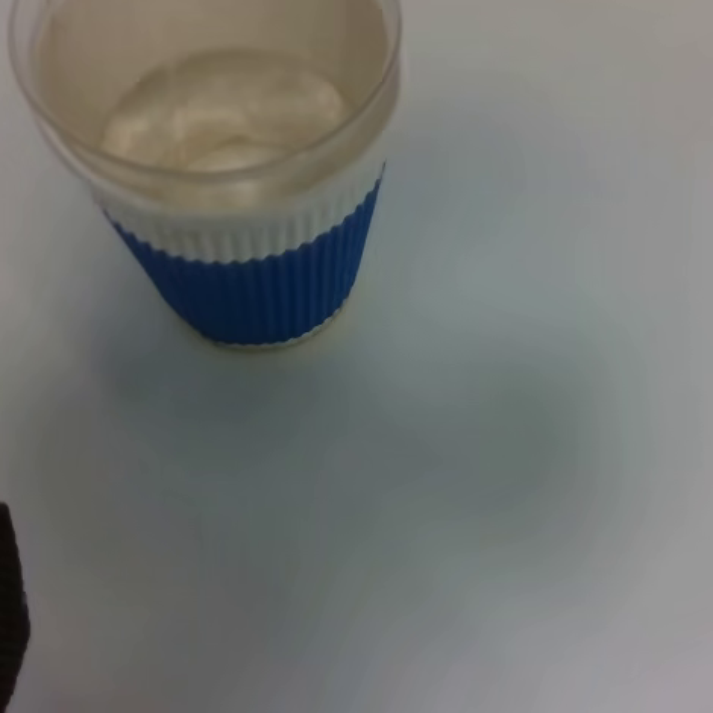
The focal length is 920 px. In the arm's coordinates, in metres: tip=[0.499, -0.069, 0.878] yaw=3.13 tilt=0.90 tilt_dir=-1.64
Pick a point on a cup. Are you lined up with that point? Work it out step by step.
Cup: at (219, 114)
Going straight down, the gripper lands at: (346, 707)
Error right in the image ~ -0.036 m
Error up in the image ~ 0.133 m
Image right, in the arm's axes = (cos(yaw), sin(yaw)) = (cos(3.13), sin(3.13)) = (-1.000, 0.012)
Image up, in the arm's axes = (-sin(yaw), cos(yaw)) = (-0.012, -1.000)
Move = error right * image right + error up * image up = -0.036 * (-1.000, 0.012) + 0.133 * (-0.012, -1.000) = (0.034, -0.133) m
New position = tip + move = (0.499, -0.069) + (0.034, -0.133) = (0.533, -0.202) m
Length of the move = sqrt(0.034**2 + (-0.133)**2) = 0.137 m
Lined up (within 0.02 m)? 0.137 >= 0.02, so no
